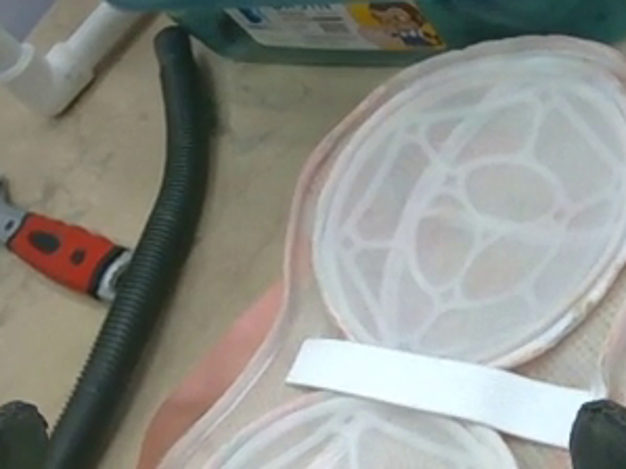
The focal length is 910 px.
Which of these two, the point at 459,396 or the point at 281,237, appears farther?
the point at 281,237

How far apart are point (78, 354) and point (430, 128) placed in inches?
9.17

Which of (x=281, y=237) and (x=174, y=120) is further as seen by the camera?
(x=174, y=120)

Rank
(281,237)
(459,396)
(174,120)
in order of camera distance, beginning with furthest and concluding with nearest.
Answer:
(174,120) → (281,237) → (459,396)

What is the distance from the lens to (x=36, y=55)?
0.629 meters

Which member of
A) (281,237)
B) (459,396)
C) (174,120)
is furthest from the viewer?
(174,120)

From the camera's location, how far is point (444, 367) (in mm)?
356

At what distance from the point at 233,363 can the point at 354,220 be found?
87 mm

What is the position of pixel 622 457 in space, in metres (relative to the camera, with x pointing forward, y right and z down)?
(0.124, 0.043, 0.031)

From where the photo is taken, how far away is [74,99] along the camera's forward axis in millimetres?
659

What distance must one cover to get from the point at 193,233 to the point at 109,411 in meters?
0.108

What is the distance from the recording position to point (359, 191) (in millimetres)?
423

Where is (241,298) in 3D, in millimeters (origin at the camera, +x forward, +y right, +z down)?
(460, -36, 33)

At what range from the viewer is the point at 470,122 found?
41.6 cm

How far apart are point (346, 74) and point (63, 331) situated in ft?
0.714

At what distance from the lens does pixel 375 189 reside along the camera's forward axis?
423 mm

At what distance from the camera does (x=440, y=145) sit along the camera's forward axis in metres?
0.420

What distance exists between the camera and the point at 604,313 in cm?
33.3

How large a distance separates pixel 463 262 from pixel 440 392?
0.066m

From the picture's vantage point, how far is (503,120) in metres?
0.408

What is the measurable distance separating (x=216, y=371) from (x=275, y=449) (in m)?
0.060

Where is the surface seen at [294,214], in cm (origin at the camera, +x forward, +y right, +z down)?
(43.2, -0.9, -0.8)
